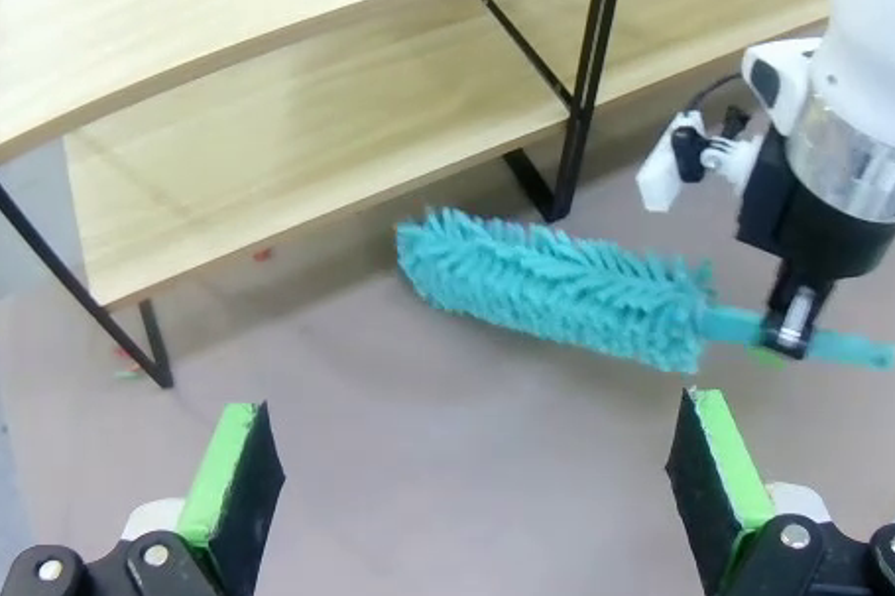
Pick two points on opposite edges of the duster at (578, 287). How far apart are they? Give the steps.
Physical size ≈ 8.3 cm
Opposite edges: (565, 343), (590, 240)
Size in the image = √((590 − 565)² + (343 − 240)²) = 106 px
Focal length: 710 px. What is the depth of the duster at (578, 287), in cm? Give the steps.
Distance from the camera = focal length × physical size ÷ size in the image = 710 × 8.3 ÷ 106 = 55.6 cm
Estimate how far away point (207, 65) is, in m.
0.37
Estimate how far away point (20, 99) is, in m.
0.35
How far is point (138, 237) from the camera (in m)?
0.51
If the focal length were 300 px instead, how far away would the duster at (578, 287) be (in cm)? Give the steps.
Distance from the camera = focal length × physical size ÷ size in the image = 300 × 8.3 ÷ 106 = 23.5 cm
